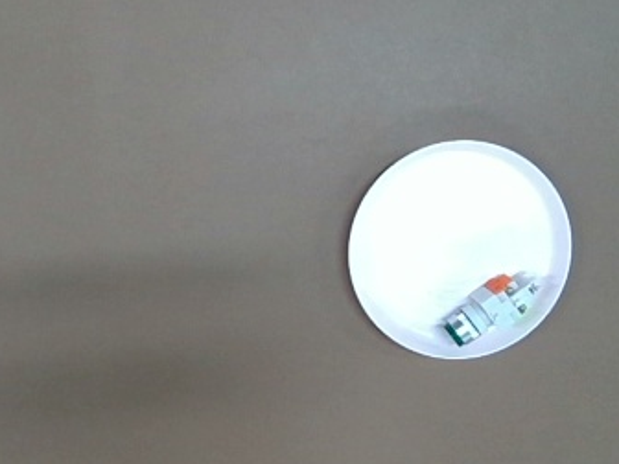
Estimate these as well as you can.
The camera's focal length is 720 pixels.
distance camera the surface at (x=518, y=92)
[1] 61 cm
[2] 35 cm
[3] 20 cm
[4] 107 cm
[1] 61 cm
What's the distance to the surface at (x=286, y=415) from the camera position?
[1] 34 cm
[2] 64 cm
[2] 64 cm
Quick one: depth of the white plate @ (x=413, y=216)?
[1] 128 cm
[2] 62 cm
[2] 62 cm
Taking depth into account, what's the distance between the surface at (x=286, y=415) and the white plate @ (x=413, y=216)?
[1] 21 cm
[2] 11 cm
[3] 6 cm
[1] 21 cm
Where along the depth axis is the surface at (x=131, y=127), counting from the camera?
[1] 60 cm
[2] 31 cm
[1] 60 cm
